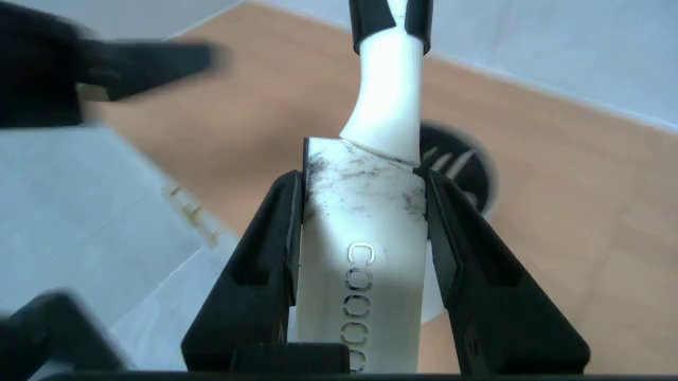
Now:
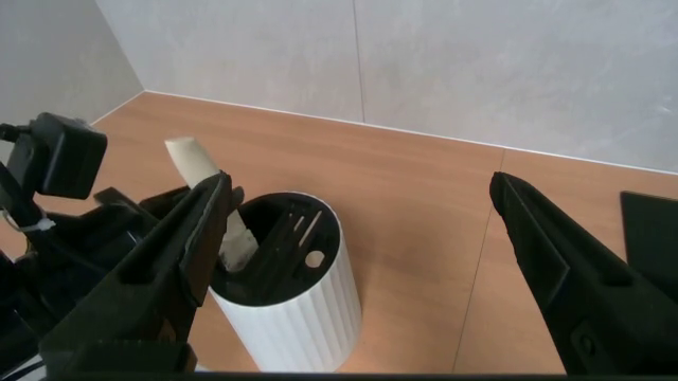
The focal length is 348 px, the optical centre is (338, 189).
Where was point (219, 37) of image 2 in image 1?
out of view
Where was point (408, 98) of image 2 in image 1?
[561, 41]
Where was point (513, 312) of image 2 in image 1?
[656, 312]
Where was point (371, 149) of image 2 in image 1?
[496, 95]
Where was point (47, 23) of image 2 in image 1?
out of view
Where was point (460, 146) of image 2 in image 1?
[608, 110]
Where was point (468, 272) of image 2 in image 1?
[602, 254]
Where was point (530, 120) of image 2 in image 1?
out of view
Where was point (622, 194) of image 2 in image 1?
out of view
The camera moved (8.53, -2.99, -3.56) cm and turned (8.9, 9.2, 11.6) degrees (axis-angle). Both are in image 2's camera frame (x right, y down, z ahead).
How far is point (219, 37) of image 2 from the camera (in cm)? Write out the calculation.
Match in image 1: out of view, so can't triangulate
Depth ≈ 79.0 cm
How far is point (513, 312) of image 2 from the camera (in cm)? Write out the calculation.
Match in image 1: (656, 312)
Lens distortion: small
Corrected for the turn = (656, 312) rotated by (-8.9, -9.2, -11.6) degrees = (600, 298)
Shift in x = 600 - 513 = 87 px
Pixels from centre = 600 - 338 = 262 px
Depth = (focal length × move right - pixels from centre × move ahead) / shift = (348 × 8.53 - 262 × (-3.56)) / 87 = (2968.44 - (-932.72)) / 87 = 3901.16 / 87 = 44.8 cm
